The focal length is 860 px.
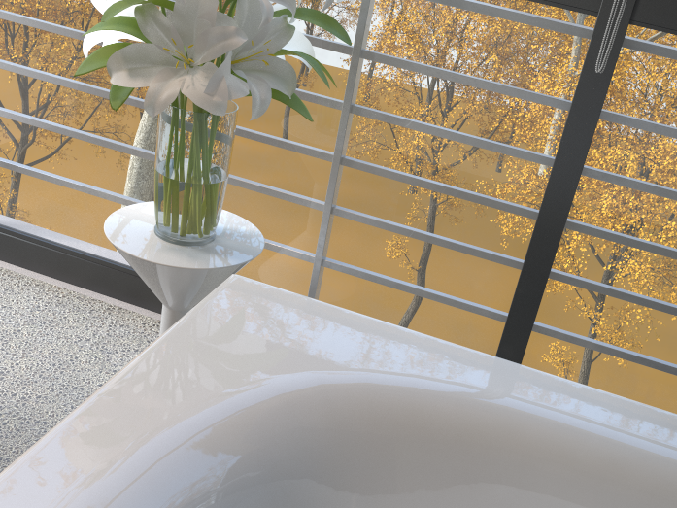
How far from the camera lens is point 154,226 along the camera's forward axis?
1662mm

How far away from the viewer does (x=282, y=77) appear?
148 cm

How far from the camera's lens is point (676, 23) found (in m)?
1.68

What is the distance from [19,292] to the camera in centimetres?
230

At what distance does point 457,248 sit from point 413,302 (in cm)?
5681

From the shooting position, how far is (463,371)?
1.33 m

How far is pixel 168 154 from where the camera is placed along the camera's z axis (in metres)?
1.55

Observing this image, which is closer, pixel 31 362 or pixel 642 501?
pixel 642 501

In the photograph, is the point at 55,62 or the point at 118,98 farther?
the point at 55,62

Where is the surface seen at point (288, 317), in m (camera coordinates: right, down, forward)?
(-0.08, 0.10, 1.39)

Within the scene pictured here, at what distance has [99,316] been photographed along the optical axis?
2.26 m

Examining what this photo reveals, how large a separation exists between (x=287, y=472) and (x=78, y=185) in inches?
221

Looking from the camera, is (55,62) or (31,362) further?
(55,62)

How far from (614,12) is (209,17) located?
82 cm

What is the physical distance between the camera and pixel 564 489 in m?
1.22

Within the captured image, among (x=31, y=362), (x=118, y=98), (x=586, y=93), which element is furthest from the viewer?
(x=31, y=362)

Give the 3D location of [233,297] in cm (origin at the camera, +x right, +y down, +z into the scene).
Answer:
(-17, 7, 142)

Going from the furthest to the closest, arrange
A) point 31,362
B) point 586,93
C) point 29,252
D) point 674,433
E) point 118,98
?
1. point 29,252
2. point 31,362
3. point 586,93
4. point 118,98
5. point 674,433

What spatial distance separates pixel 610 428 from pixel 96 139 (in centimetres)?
555

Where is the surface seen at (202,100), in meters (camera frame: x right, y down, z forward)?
(-0.21, -0.24, 1.36)

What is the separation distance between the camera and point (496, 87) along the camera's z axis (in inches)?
202

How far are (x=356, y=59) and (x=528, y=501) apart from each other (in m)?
4.43

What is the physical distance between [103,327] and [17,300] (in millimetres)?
248
